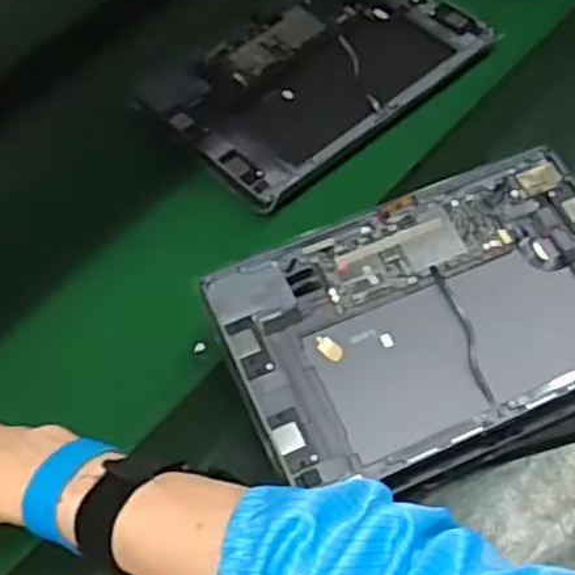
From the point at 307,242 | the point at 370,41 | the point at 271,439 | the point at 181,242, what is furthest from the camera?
the point at 370,41

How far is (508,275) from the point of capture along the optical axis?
50.8cm

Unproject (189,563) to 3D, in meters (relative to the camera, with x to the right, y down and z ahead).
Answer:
(-0.045, 0.128, 0.364)

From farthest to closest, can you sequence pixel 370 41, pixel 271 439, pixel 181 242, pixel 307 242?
pixel 370 41
pixel 181 242
pixel 307 242
pixel 271 439

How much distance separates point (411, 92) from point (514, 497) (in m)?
0.344

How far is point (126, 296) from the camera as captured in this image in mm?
578

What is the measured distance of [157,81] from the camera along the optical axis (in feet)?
2.276

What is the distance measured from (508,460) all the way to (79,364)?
11.37 inches

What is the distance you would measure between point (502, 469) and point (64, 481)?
24.8cm

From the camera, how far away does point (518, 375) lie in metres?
0.472

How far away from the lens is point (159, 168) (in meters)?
0.650

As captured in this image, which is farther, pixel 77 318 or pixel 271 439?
pixel 77 318

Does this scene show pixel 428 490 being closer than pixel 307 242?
Yes

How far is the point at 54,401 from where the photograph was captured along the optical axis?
21.14 inches

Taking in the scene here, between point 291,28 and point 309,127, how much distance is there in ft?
0.401

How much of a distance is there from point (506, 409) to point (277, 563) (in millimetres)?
185

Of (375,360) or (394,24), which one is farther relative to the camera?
(394,24)

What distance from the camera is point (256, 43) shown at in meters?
0.712

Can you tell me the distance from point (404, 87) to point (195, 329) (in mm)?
265

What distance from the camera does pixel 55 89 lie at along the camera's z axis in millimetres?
708

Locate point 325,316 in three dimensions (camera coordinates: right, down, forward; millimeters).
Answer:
(25, 19, 501)

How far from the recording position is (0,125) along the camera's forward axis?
700 mm

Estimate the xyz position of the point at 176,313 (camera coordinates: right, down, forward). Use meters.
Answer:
(-0.076, 0.020, 0.570)
